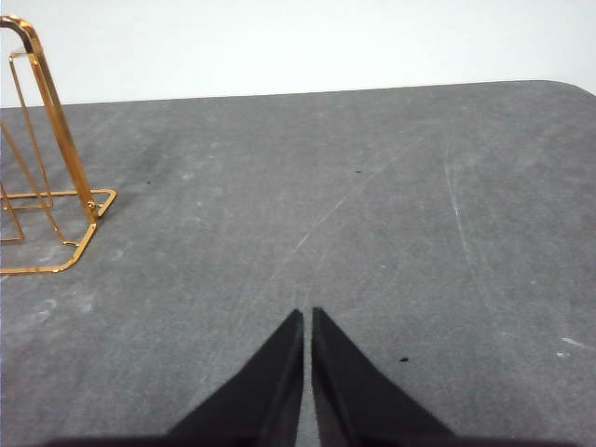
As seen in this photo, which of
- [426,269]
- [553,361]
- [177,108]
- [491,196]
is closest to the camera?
[553,361]

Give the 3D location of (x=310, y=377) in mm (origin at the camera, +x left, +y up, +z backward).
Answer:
(-3, -90, -244)

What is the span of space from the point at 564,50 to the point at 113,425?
0.79 metres

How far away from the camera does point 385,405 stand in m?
0.07

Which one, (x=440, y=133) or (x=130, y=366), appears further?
(x=440, y=133)

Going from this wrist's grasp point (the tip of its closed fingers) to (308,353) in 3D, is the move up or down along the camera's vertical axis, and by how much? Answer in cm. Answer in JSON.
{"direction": "down", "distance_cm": 5.1}

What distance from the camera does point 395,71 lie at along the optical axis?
68.9 centimetres

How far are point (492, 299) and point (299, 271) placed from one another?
138 millimetres

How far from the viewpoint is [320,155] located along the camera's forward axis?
495 millimetres

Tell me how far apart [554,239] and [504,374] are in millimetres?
155

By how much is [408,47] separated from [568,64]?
26.9 cm

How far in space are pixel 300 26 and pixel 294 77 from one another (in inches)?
3.01

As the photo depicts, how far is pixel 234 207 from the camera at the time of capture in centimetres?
40.4

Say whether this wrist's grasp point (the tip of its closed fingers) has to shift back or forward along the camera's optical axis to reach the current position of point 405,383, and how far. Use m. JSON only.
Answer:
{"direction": "forward", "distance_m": 0.117}

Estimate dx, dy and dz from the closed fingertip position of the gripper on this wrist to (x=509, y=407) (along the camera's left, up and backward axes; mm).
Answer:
(-108, -69, -102)

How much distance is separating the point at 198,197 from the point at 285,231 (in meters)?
0.11

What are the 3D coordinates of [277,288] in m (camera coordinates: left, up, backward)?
(0.021, -0.049, -0.308)

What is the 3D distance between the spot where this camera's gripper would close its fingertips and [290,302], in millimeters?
176

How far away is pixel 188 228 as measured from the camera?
0.38 m

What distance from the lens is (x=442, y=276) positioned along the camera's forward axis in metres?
0.31

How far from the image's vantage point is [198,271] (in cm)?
32.7

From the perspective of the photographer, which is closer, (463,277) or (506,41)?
(463,277)

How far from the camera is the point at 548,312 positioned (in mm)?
281

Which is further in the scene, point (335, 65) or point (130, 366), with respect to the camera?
point (335, 65)

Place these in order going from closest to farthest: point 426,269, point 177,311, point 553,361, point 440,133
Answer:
point 553,361 < point 177,311 < point 426,269 < point 440,133

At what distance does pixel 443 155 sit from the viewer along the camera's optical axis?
0.48 meters

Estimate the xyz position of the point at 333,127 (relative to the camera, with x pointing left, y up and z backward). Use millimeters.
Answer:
(-39, 129, -568)
